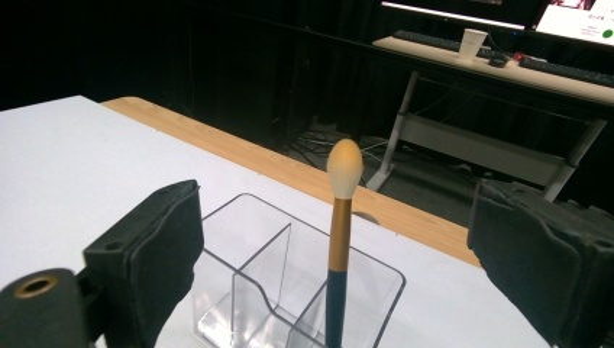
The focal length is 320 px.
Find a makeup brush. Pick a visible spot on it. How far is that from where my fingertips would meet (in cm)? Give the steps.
Where the fingertips would meet: at (331, 192), depth ≈ 11.2 cm
Makeup brush: at (341, 239), depth ≈ 19.1 cm
Forward = object depth - fingertip depth = 19.1 - 11.2 = 7.9 cm
Right of the fingertips ≈ 1.2 cm
Down from the fingertips ≈ 3.4 cm
Total distance = √(forward² + right² + down²) = √(7.9² + 1.2² + 3.4²) = 8.7 cm
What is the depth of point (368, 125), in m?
2.08
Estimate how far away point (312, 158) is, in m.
1.81
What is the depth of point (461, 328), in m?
0.28
